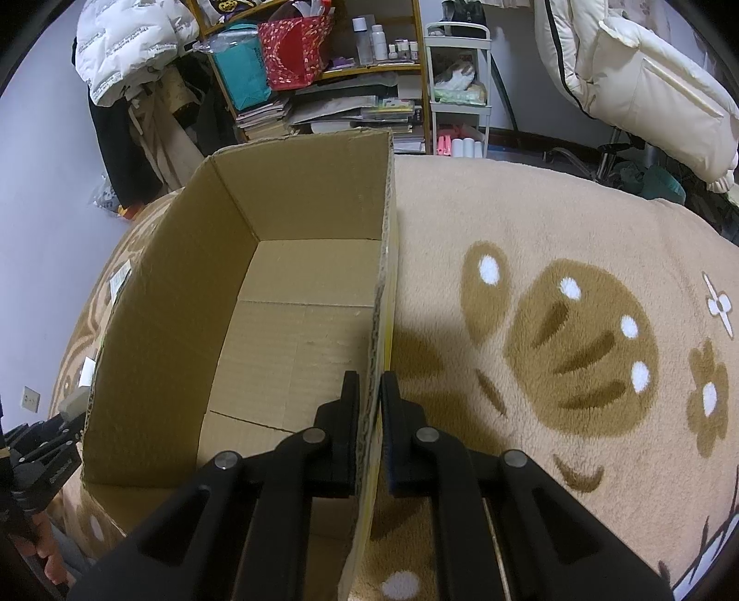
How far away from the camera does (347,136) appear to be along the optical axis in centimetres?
16.2

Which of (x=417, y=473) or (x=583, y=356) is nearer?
(x=417, y=473)

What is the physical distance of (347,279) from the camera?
0.23 meters

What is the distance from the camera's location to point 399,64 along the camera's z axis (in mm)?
638

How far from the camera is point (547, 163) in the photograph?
0.93m

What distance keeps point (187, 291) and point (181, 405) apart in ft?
0.27

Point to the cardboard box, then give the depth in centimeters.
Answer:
[259, 287], 23.8 centimeters

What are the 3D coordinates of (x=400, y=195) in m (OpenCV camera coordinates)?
(0.034, -0.120, 0.293)

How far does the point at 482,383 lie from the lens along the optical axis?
18.1 cm

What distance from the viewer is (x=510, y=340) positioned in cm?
19.2

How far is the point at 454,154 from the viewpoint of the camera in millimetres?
886

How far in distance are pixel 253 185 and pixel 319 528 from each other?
0.25 meters

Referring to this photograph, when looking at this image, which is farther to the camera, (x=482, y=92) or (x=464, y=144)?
(x=464, y=144)

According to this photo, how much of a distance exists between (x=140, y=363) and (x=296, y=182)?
0.546ft

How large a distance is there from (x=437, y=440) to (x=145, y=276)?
7.05 inches

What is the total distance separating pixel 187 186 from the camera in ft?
0.53

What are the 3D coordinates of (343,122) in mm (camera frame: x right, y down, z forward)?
(-91, -647, 852)
